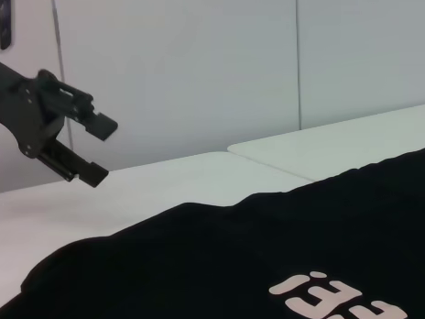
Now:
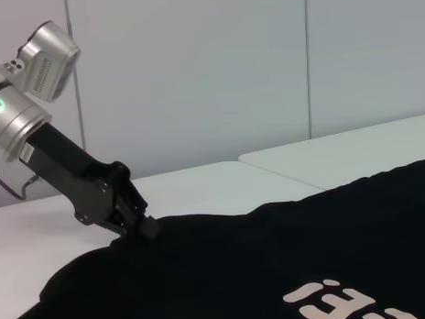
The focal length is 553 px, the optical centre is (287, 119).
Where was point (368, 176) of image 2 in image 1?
[357, 168]
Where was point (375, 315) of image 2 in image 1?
[361, 308]
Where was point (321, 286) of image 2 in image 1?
[308, 278]
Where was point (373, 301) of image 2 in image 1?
[359, 293]
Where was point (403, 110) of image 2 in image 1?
[394, 102]
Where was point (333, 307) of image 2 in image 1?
[320, 299]
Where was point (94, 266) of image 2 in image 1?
[77, 256]
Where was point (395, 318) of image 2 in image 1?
[381, 311]
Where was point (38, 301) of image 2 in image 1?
[19, 291]
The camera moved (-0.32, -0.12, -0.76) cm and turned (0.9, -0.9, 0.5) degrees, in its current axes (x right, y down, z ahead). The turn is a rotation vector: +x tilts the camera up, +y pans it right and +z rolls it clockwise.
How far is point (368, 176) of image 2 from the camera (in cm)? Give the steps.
Match in image 1: (357, 168)
Lens distortion: small
Without the rotation = (357, 168) rotated by (-0.9, 0.9, -0.5) degrees = (366, 176)
Parallax in x = 366 - 368 = -2 px, too small to triangulate
Estimated depth ≈ 77.4 cm
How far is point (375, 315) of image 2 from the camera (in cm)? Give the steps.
Match in image 1: (361, 308)
Lens distortion: small
Without the rotation = (361, 308) rotated by (-0.9, 0.9, -0.5) degrees = (372, 317)
Parallax in x = 372 - 375 = -3 px, too small to triangulate
Estimated depth ≈ 41.1 cm
